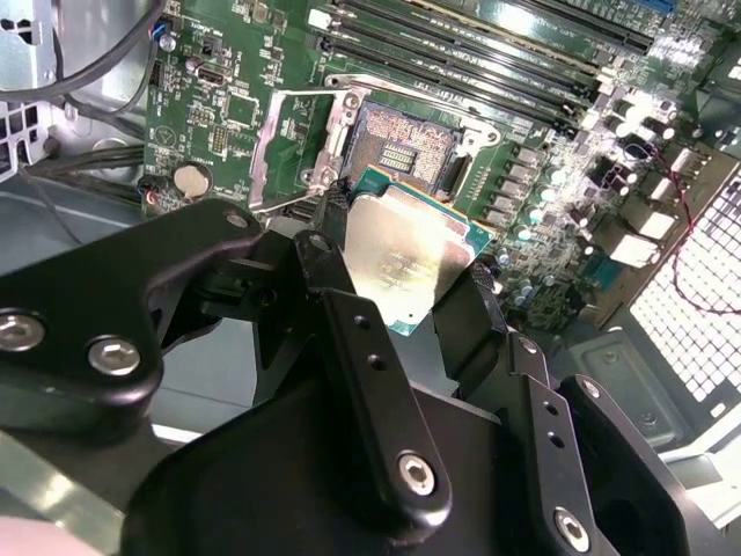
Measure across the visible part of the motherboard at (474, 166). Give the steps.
Actual span ≈ 32.5 cm
Edge pixels: (146, 166), (712, 166)
Apparent span = 712 − 146 = 566 px
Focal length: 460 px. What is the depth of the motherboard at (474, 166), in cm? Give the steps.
Distance from the camera = focal length × actual span / apparent span = 460 × 32.5 / 566 = 26.4 cm
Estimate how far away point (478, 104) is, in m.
0.251
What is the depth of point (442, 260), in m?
0.147
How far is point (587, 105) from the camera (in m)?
0.244
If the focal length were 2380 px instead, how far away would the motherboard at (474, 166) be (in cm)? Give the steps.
Distance from the camera = focal length × actual span / apparent span = 2380 × 32.5 / 566 = 136.7 cm
